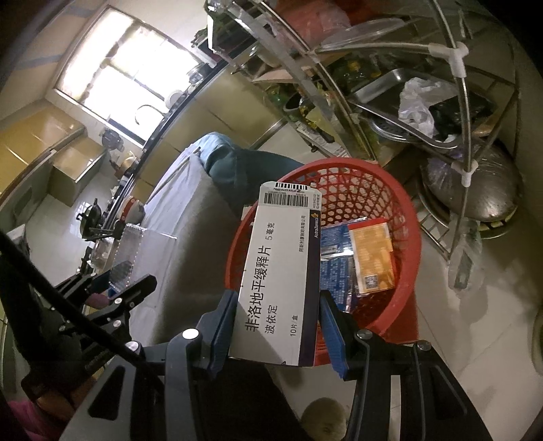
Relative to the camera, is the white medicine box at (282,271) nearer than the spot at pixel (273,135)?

yes

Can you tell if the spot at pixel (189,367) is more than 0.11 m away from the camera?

no

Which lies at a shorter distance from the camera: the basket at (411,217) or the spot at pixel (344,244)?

the basket at (411,217)

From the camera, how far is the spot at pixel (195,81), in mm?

1383 mm

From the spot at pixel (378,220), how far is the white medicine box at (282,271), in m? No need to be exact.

0.16 m

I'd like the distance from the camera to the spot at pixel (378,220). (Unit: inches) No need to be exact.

9 in

